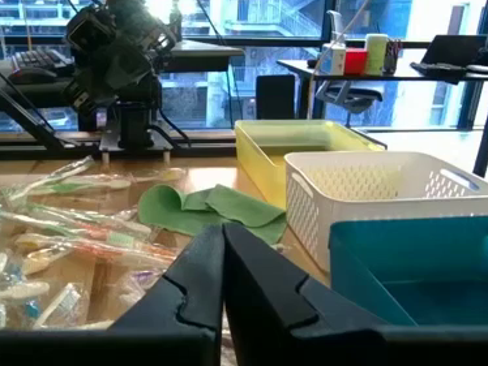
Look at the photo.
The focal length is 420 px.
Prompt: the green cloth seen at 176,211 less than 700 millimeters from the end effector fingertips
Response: yes

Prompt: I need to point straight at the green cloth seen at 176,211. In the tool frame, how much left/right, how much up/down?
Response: left 25 millimeters / down 189 millimeters

